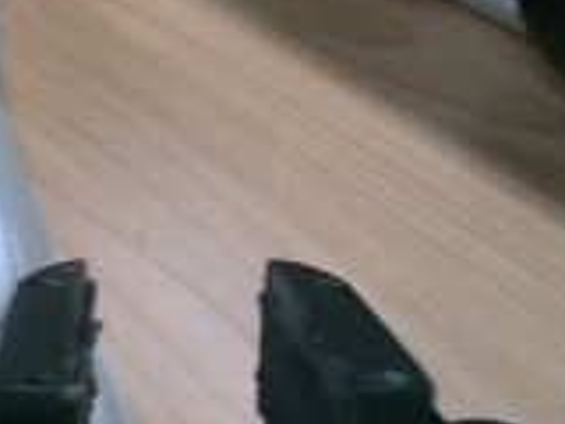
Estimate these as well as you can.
Operator: In this picture, how far from the camera is pixel column 210, row 280 in centimetres? Leave out the unit.
Robot: 18.7
Operator: In this picture, how far from the camera is pixel column 524, row 266 in centimetres? Leave out the unit.
Robot: 18.8
Operator: In this picture, how far from the camera is pixel column 542, row 273 in centimetres? Leave out the unit.
Robot: 18.7
Operator: In this picture, how far from the camera is pixel column 379, row 114 in centimetres? Leave out the unit.
Robot: 21.5
Operator: In this picture, how far from the camera is pixel column 421, row 136 in centimetres? Leave out the unit.
Robot: 21.1
Operator: In this picture, how far from the camera is pixel column 135, row 143 in centimetres? Leave out the unit.
Robot: 21.3
Operator: Tell me the distance from the viewpoint to pixel column 75, row 383. (Unit: centimetres) Leave out the unit.
Robot: 7.1
Operator: distance from pixel column 542, row 273 to pixel column 210, row 280 in centimetres? Leave out the unit.
Robot: 7.4
